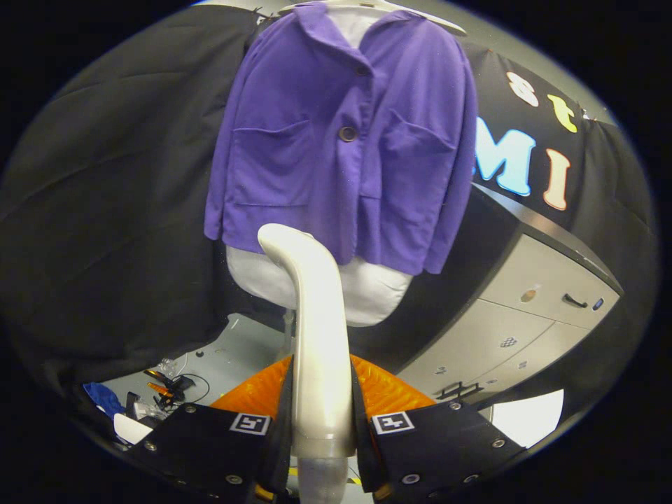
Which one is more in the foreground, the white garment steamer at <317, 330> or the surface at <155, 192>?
The white garment steamer at <317, 330>.

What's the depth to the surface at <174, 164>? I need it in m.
Roughly 0.604 metres.

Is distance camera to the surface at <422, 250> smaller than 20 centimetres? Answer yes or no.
No.

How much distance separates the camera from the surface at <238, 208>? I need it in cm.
Roughly 32.2 centimetres.

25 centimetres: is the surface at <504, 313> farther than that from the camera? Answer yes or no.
Yes.

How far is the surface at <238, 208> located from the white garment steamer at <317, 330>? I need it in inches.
Roughly 10.8 inches.

